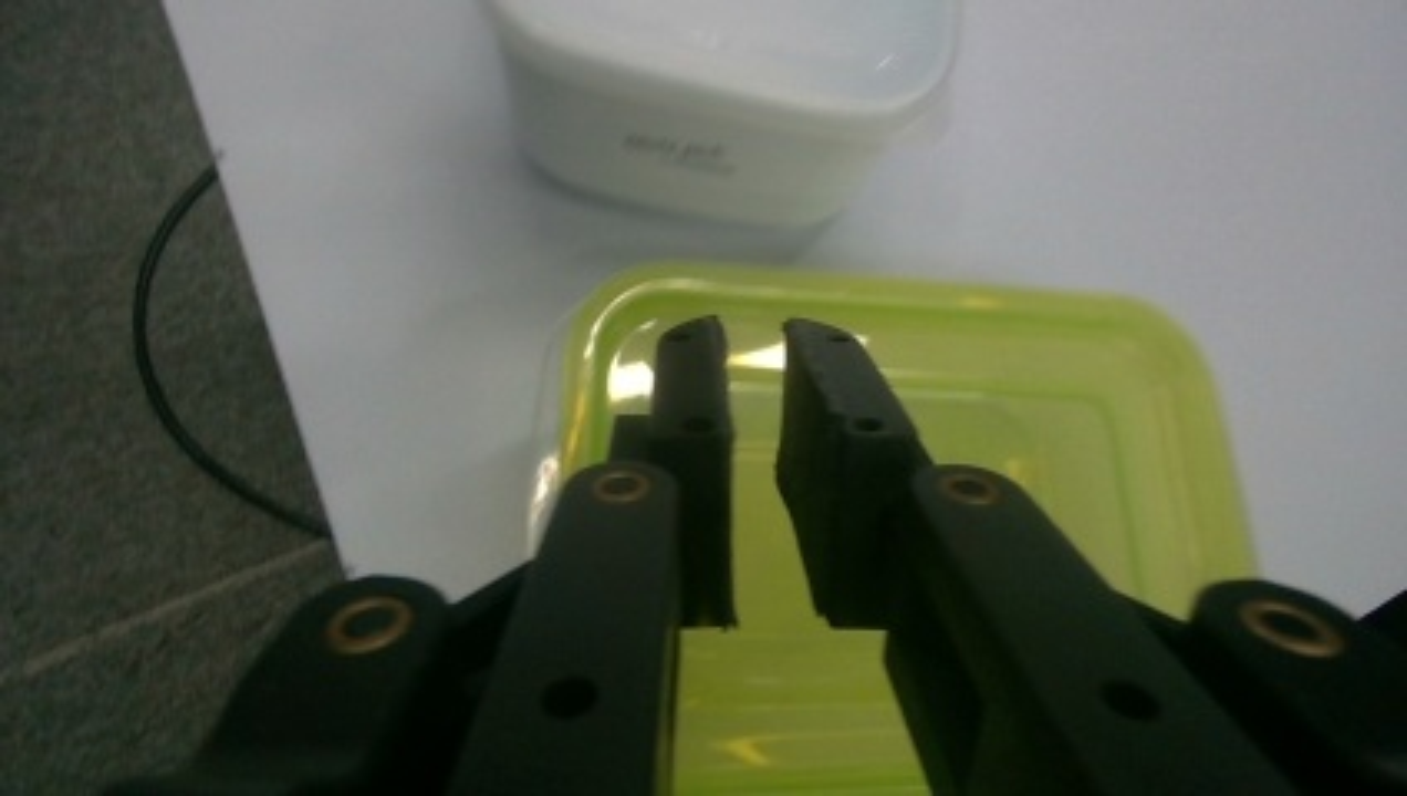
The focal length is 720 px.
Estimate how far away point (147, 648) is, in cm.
73.9
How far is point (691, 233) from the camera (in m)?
0.210
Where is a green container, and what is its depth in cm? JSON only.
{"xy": [1066, 436], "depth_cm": 21.1}
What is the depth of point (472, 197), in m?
0.202
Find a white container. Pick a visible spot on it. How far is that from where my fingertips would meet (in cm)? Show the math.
Where the fingertips would meet: at (735, 367), depth ≈ 10.8 cm
White container: at (731, 101), depth ≈ 15.7 cm
Forward = object depth - fingertip depth = 15.7 - 10.8 = 4.9 cm
Right of the fingertips ≈ 0.1 cm
Down from the fingertips ≈ -6.0 cm
Distance = √(forward² + right² + down²) = √(4.9² + 0.1² + (-6.0)²) = 7.7 cm
